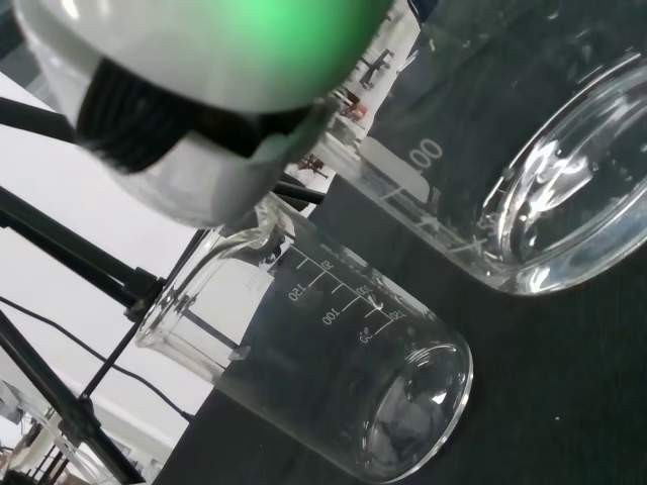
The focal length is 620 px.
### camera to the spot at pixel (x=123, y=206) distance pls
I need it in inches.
Approximately 74.4 inches

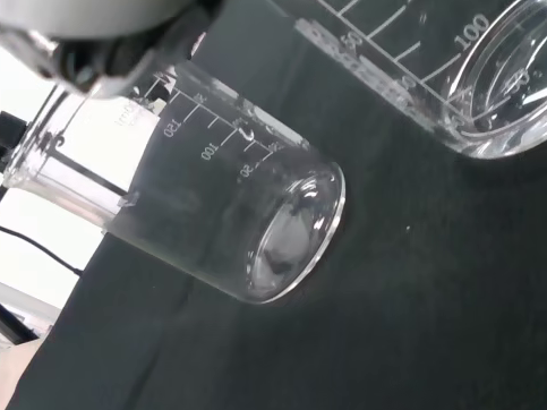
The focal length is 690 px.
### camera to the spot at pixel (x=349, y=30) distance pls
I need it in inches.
Approximately 6.2 inches

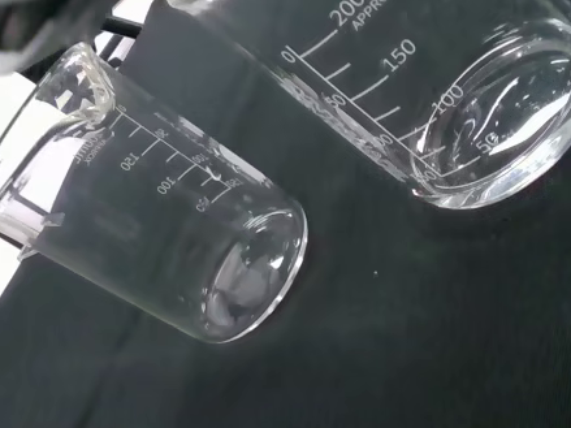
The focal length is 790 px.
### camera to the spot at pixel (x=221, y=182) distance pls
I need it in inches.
Approximately 10.6 inches

